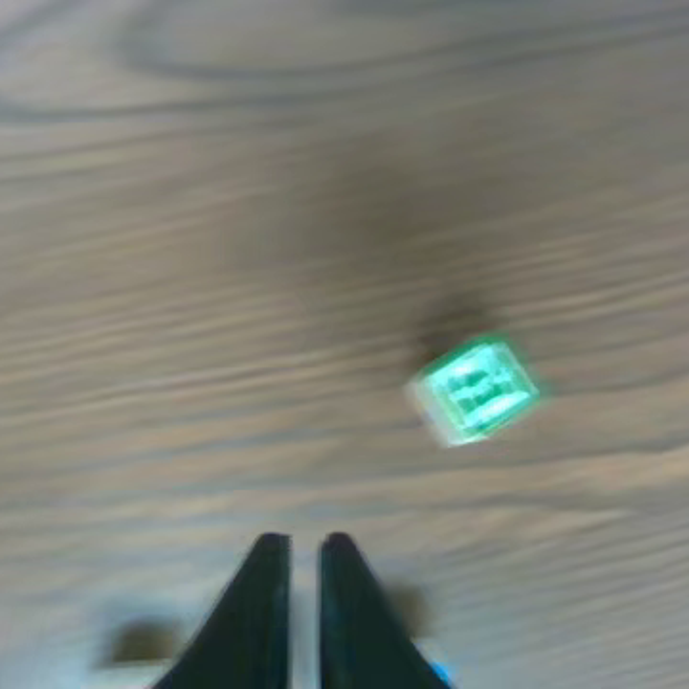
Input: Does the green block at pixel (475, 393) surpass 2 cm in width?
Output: yes
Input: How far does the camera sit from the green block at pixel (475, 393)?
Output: Roughly 22 cm from the viewpoint.
